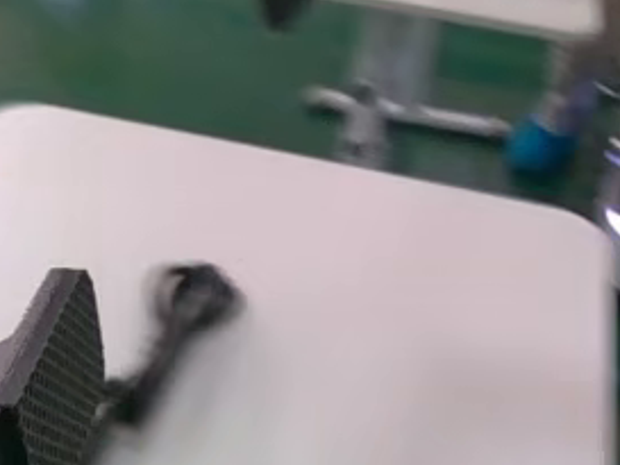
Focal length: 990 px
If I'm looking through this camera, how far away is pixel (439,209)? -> Approximately 79.0 cm.
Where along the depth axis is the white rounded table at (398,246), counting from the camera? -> About 74.8 cm from the camera.
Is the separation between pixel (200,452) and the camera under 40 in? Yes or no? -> Yes.
